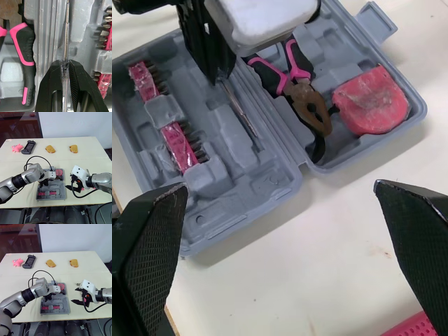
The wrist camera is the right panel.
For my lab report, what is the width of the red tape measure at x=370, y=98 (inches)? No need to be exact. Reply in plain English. The real-world width of the red tape measure at x=370, y=98 is close to 2 in.
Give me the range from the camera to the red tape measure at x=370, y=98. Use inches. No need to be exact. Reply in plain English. The red tape measure at x=370, y=98 sits 9 in from the camera.
